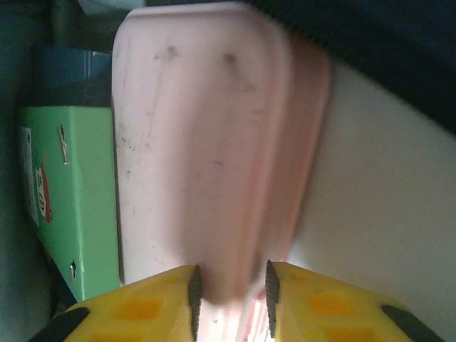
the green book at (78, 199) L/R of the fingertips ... left
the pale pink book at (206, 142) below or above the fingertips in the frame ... above
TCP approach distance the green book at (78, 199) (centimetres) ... 3
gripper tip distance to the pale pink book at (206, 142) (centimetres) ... 5
